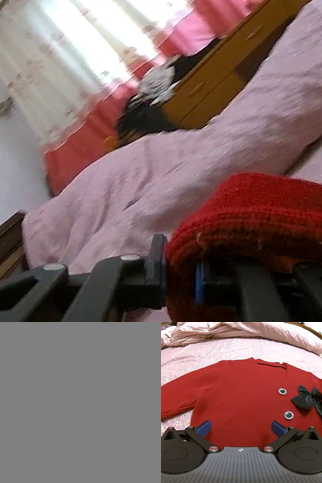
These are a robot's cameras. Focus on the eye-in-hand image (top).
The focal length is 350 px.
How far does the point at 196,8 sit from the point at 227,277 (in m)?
2.638

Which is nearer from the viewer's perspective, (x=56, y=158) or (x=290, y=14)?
(x=290, y=14)

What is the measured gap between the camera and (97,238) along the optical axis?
37.39 inches

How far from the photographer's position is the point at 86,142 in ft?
9.105

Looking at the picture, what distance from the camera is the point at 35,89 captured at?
2833mm

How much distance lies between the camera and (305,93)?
644 millimetres

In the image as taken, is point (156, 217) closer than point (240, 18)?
Yes

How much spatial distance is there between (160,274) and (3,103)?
10.700 feet

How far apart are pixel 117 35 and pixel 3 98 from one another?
4.004 feet

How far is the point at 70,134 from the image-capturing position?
2.820 m

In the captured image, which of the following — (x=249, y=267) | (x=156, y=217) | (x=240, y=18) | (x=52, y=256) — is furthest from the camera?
(x=240, y=18)

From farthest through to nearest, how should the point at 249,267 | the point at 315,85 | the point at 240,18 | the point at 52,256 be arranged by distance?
the point at 240,18, the point at 52,256, the point at 315,85, the point at 249,267

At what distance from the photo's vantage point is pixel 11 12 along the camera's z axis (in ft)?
9.038

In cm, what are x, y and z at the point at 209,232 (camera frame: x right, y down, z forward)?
(1.3, 2.0, 9.6)

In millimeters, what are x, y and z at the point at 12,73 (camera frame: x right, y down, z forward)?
(-1312, -758, 2844)

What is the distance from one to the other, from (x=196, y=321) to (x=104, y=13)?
2.880m

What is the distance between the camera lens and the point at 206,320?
0.364 ft

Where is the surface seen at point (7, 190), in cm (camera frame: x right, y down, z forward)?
(-114.6, 22.2, 246.6)

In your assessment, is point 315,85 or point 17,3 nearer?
point 315,85

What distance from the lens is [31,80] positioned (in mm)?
2826

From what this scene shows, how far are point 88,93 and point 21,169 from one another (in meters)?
0.831

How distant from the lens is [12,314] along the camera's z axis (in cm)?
6.3

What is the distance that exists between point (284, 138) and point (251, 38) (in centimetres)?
178.7
